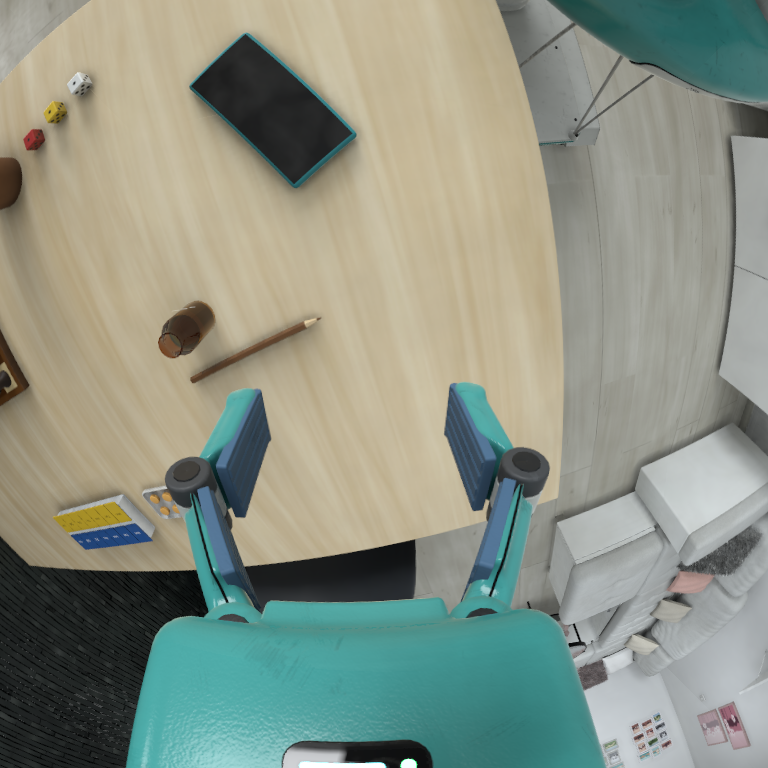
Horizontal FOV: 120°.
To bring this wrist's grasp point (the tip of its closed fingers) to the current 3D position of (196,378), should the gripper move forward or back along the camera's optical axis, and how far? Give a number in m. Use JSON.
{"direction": "forward", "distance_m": 0.213}

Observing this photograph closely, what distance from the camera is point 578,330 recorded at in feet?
3.92

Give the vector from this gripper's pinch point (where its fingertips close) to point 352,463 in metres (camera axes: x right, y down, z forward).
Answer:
(-0.027, 0.079, 0.292)

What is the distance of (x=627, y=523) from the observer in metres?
1.51

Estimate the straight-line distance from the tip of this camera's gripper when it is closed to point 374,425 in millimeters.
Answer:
267

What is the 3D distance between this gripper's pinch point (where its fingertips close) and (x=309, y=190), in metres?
0.23

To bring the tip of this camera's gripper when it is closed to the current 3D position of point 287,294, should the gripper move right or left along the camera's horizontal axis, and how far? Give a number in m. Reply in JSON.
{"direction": "left", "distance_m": 0.078}

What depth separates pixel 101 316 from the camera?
31.0 centimetres

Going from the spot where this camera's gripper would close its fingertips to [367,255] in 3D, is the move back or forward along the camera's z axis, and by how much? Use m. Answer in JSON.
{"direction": "forward", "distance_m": 0.173}

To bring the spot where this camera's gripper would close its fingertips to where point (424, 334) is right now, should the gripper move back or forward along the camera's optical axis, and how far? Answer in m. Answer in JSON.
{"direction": "forward", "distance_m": 0.215}

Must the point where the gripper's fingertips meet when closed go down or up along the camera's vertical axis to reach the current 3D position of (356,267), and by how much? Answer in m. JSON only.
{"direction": "up", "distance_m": 0.119}

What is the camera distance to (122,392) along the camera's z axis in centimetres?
35.8

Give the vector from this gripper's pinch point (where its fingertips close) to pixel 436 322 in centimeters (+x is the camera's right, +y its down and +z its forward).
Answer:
(6.1, -7.4, 20.9)

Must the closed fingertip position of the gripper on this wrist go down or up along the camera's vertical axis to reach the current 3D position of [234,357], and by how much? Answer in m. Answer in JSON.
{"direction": "up", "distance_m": 0.041}

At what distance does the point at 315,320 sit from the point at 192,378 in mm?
149

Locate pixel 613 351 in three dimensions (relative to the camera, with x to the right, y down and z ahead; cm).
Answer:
(90.7, -12.8, 124.8)

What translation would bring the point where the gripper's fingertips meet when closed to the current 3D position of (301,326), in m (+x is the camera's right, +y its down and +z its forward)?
(-0.066, -0.068, 0.195)

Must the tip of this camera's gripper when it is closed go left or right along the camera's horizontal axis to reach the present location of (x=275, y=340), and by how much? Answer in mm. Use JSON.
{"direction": "left", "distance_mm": 92}
